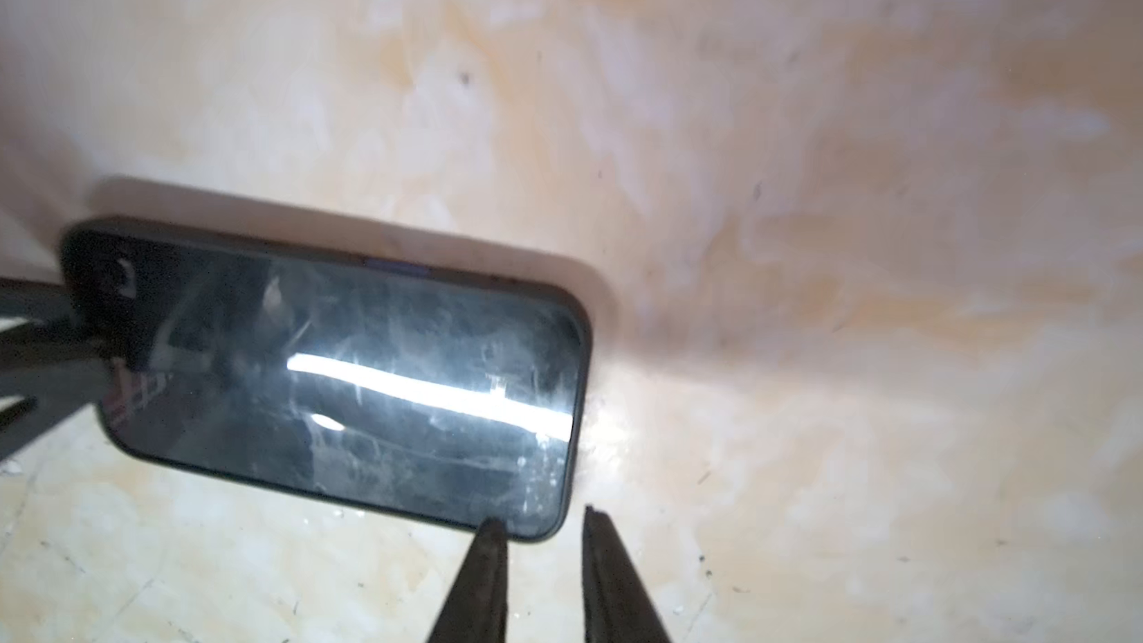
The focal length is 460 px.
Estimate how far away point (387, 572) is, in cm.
16.2
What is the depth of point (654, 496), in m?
0.14
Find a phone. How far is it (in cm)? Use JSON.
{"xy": [362, 381], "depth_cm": 13.1}
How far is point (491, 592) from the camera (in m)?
0.07
